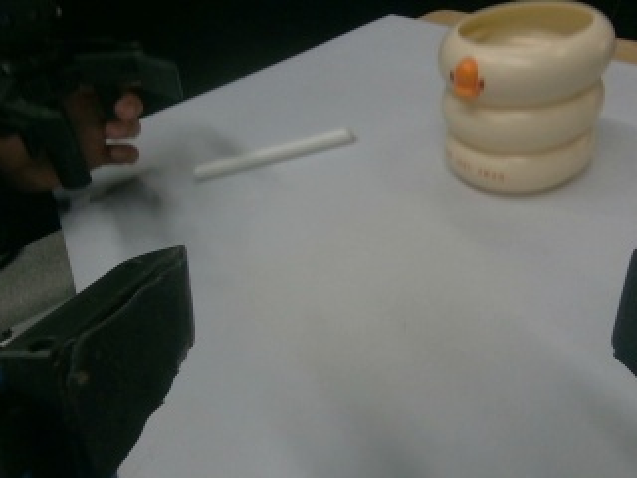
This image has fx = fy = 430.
### Camera-to-point (572, 126) range? In inches, please. Digits only.
9.7

### What is the distance between the camera and the stick near (271, 152)? In inches, please. Digits only.
15.3

### Estimate, in the real 3D scene, the distance from point (572, 126) to the stick near (271, 152). In inches, please. Digits only.
9.5

### Distance of point (14, 210) relative to point (297, 186)? In inches, please. Digits only.
9.8

### What's the camera's distance to point (520, 329)? In inches, please. Digits only.
8.4

### Let me know the depth of point (297, 186). In inches, please. Digits only.
14.0

### Tell me: point (142, 321) or point (14, 210), which is nearer the camera?
point (142, 321)

